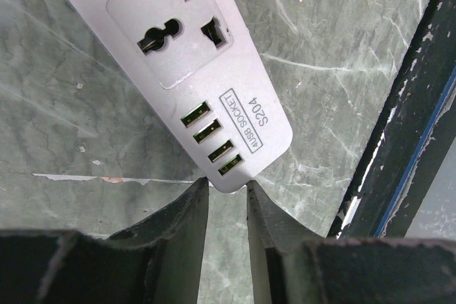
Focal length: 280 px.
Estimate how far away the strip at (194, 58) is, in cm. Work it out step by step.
True size ≈ 4.8 cm
Endpoints: (145, 98), (243, 21)
Size in the image = √((243 − 145)² + (98 − 21)²) = 125 px
Distance from the camera = focal length × true size ÷ size in the image = 280 × 4.8 ÷ 125 = 10.8 cm
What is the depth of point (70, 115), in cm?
12.0
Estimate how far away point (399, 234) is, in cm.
30.8
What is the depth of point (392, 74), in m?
0.208
